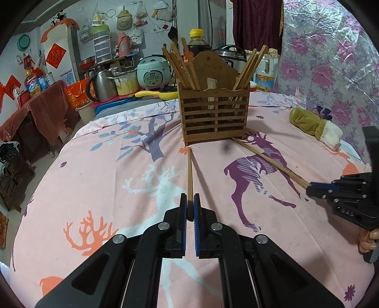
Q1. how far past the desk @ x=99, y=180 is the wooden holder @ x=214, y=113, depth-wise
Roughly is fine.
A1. About 43 mm.

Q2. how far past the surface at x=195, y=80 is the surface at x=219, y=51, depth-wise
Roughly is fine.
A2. About 539 mm.

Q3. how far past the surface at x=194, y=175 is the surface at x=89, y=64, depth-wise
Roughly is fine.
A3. About 1008 mm.

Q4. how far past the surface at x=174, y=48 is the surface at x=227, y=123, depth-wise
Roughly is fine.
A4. About 133 mm.

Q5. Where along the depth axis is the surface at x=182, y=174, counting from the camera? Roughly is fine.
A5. Somewhere near 239 mm.

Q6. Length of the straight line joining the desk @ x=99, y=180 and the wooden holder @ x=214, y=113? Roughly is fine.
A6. 259 mm or so.

